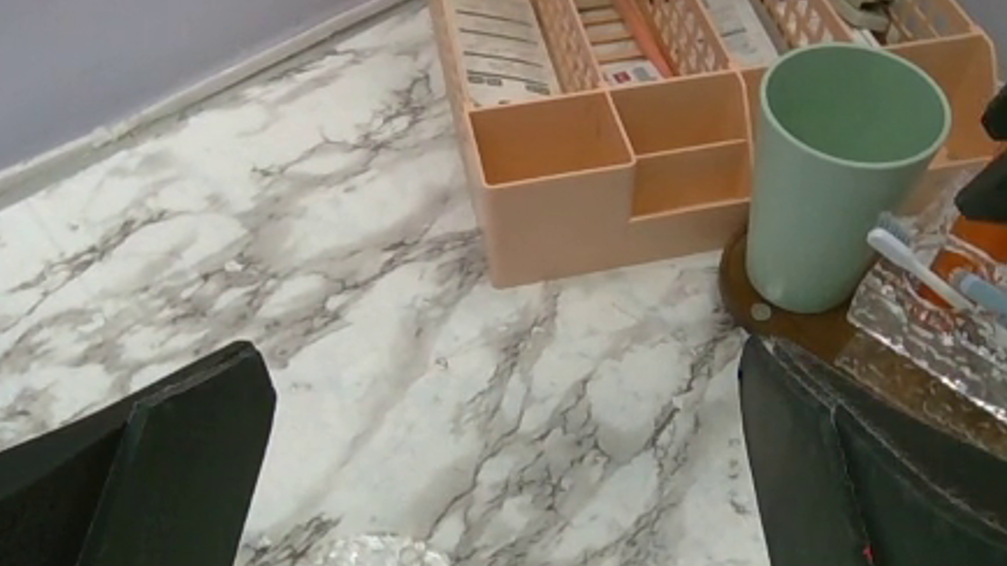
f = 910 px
<question>Give me the depth of the mint green cup located at (855, 119). Give it in cm.</question>
<answer>Approx. 47 cm</answer>
<question>Teleop here, how wide is the mint green cup located at (855, 119) so I can set the jaws? Give it in cm.</question>
<answer>Approx. 7 cm</answer>
<question>What is the longest measurement of the mint green cup located at (855, 119)? Give it in cm.</question>
<answer>Approx. 13 cm</answer>
